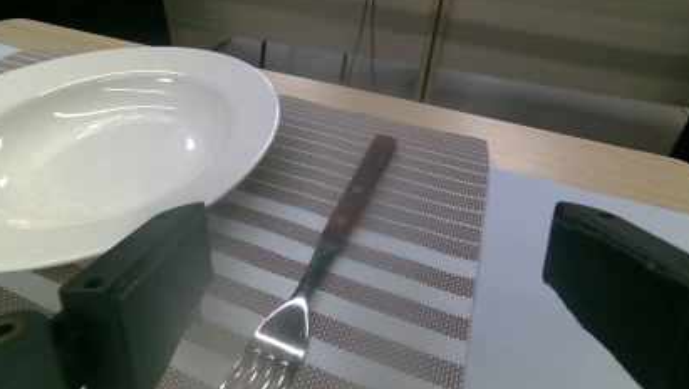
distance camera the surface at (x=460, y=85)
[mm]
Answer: 1329
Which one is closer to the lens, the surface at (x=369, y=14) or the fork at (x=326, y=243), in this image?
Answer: fork at (x=326, y=243)
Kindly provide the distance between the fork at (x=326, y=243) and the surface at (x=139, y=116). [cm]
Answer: 17.7
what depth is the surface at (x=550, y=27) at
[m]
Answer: 1.101
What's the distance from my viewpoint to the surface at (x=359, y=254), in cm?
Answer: 19.0
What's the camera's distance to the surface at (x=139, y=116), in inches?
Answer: 10.3
